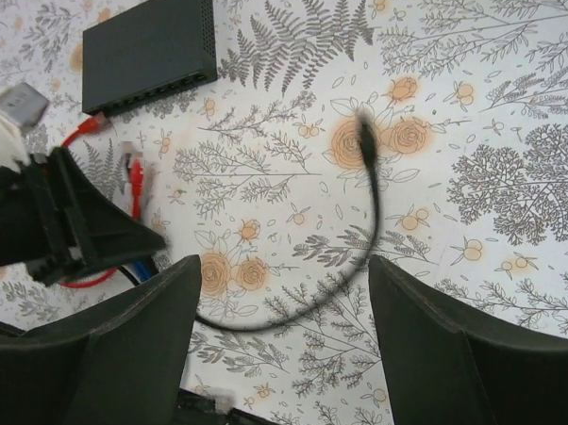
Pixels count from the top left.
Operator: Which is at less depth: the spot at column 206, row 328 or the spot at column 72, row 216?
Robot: spot at column 72, row 216
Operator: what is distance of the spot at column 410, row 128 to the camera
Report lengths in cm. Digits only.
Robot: 28.5
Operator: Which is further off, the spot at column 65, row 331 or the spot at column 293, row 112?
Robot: spot at column 293, row 112
